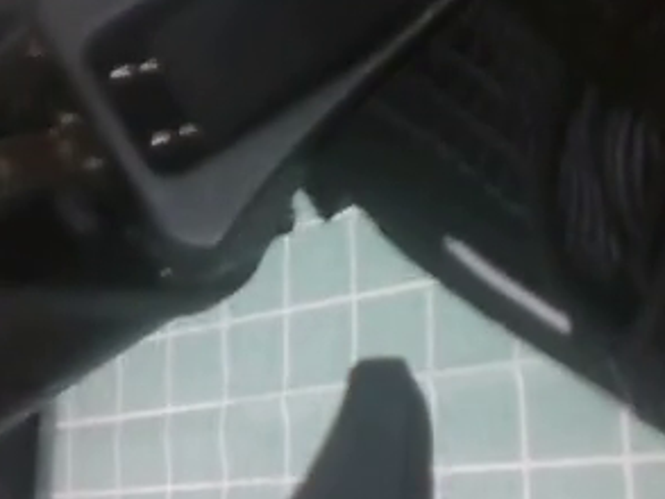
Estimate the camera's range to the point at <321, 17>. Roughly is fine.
0.23m
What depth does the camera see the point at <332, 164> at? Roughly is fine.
0.25m
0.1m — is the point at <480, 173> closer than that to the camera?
no
